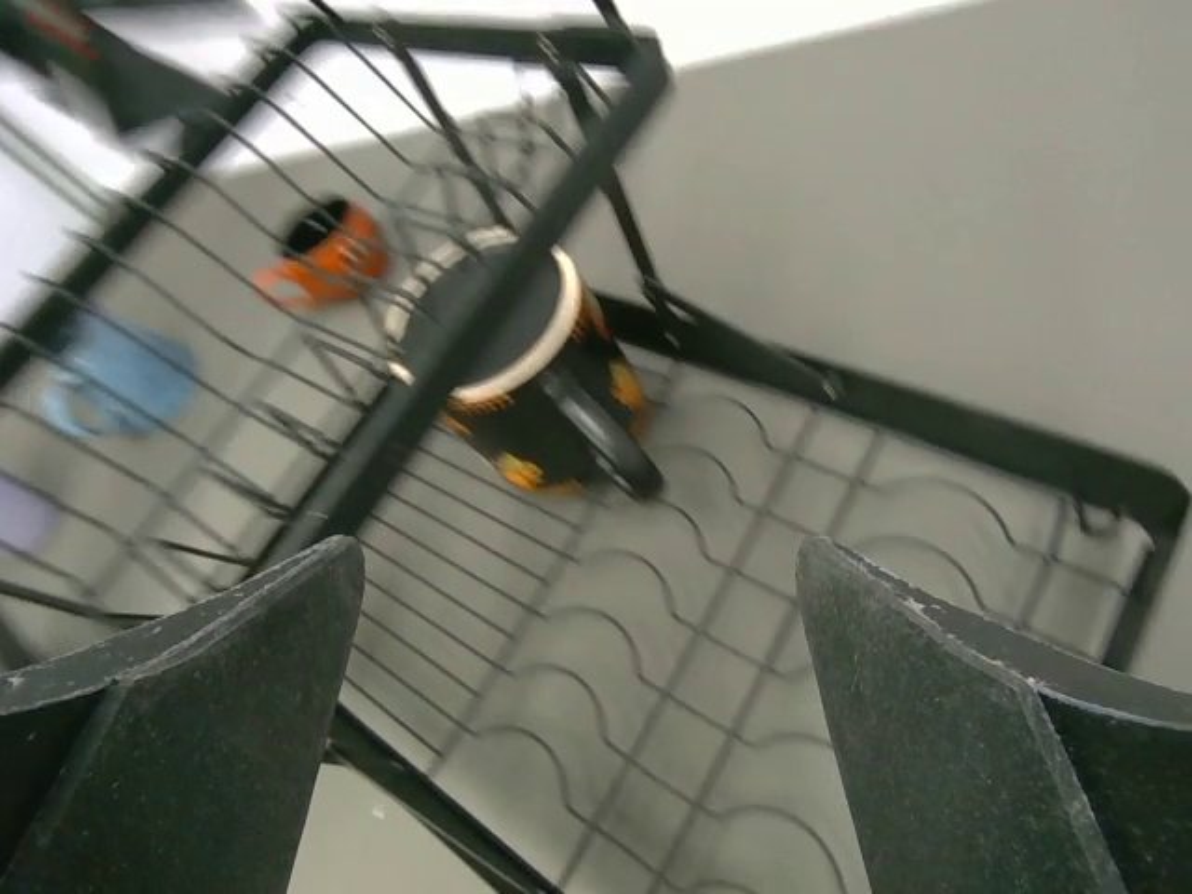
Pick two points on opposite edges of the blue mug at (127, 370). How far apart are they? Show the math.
True size ~ 9.6 cm
Edges: (100, 434), (145, 328)
Size in the image = sqrt((145 - 100)**2 + (434 - 328)**2) = 115 px
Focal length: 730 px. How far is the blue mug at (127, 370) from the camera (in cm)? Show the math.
Depth = focal length * true size / size in the image = 730 * 9.6 / 115 = 60.9 cm
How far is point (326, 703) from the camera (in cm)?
12.9
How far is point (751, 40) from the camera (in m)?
0.60
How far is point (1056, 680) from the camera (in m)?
0.08
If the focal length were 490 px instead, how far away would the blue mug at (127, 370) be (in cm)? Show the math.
Depth = focal length * true size / size in the image = 490 * 9.6 / 115 = 40.9 cm
